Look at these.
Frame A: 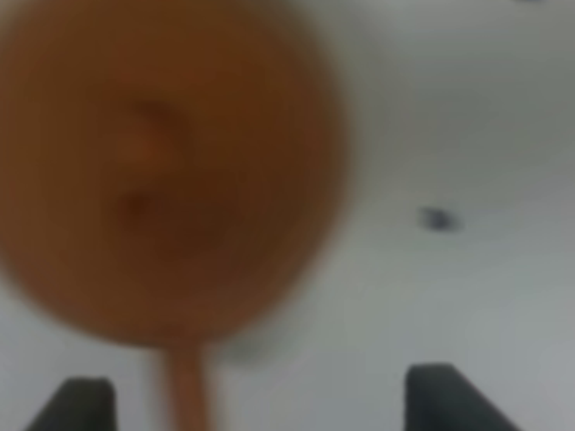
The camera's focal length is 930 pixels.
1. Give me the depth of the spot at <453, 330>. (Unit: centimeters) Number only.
26.1
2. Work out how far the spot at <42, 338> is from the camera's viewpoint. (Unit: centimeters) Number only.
24.9
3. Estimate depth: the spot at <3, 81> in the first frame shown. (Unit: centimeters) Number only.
23.6
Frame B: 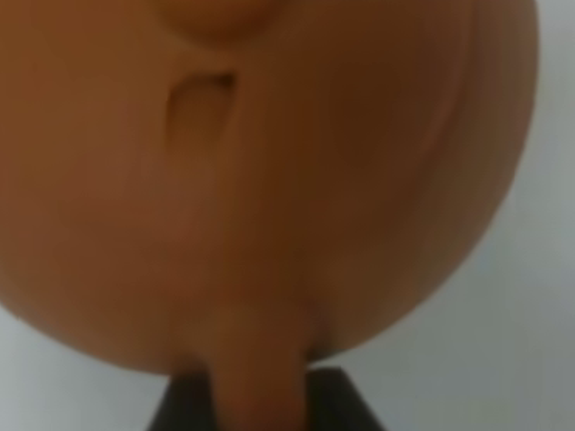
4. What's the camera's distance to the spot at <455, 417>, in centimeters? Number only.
26.5
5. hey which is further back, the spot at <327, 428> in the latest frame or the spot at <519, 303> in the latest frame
spot at <519, 303> in the latest frame
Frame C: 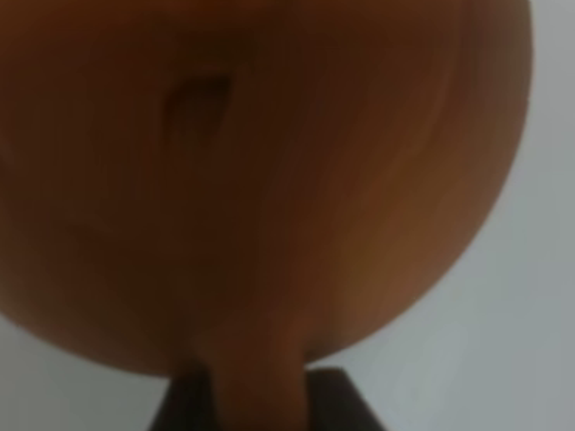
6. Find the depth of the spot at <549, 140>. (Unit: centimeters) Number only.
37.2
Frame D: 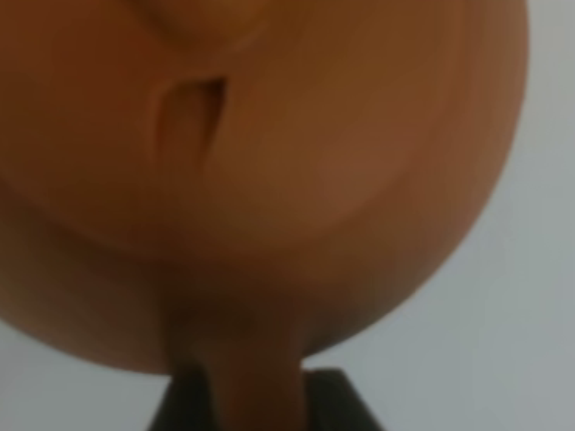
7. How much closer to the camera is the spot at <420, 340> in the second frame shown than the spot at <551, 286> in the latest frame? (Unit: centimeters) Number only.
16.7
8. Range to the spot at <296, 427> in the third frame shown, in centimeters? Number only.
10.4
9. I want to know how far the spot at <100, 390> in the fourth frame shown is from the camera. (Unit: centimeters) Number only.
43.0
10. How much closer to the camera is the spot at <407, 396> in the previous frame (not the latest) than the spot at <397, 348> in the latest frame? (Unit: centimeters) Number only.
9.5
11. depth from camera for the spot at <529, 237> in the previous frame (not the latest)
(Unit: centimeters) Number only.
37.4
